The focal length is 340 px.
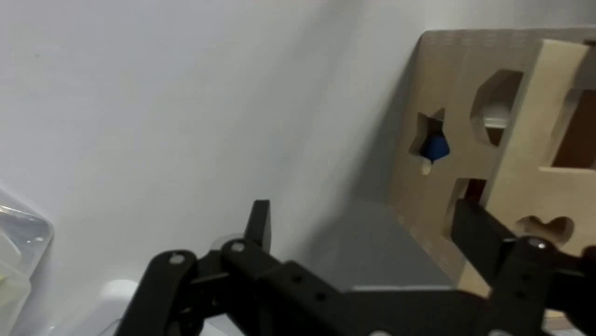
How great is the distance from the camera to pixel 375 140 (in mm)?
267

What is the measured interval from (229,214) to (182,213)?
3.5 cm

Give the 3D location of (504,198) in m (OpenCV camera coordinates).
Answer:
(0.087, 0.012, 0.147)

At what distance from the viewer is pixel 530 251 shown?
4.37 inches

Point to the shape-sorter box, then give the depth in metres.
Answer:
[511,160], 0.141 metres

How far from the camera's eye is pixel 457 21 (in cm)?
24.3

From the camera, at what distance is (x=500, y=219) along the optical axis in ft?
0.493

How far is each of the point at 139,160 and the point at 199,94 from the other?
0.208 ft

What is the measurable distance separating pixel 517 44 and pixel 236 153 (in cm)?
17.9

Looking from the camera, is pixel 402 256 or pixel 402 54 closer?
pixel 402 54

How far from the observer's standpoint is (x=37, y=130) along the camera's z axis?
0.220 metres

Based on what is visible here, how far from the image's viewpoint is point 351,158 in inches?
10.60

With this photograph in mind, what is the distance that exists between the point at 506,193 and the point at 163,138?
0.677 ft

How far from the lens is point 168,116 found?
23.2 centimetres

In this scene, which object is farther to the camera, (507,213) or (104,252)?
(104,252)

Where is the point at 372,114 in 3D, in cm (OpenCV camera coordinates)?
(5.4, -4.2, 25.9)

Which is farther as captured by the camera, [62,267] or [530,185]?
[62,267]

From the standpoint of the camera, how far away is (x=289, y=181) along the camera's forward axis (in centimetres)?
26.7
